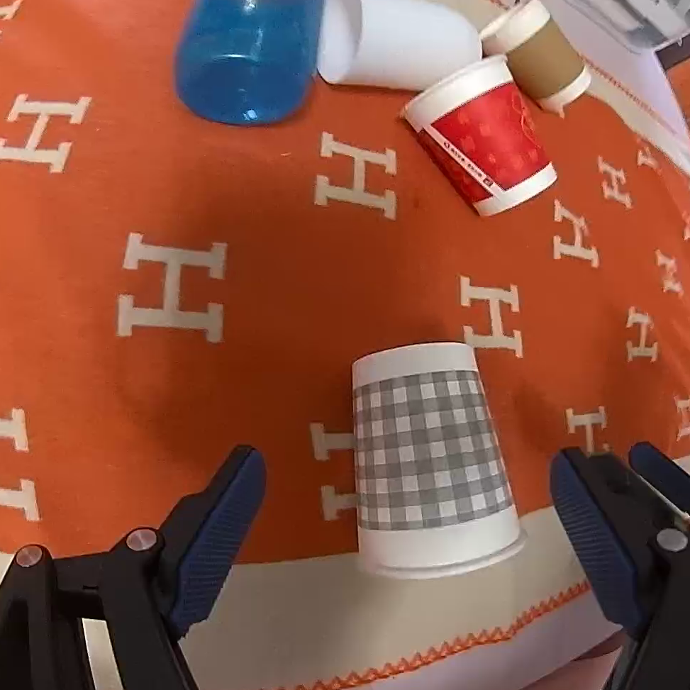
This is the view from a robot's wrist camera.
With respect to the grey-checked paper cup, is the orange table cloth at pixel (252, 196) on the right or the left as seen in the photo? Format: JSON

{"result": "left"}

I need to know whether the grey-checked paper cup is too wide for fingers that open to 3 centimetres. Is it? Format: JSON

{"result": true}

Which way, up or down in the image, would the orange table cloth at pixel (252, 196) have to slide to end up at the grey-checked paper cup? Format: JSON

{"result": "down"}

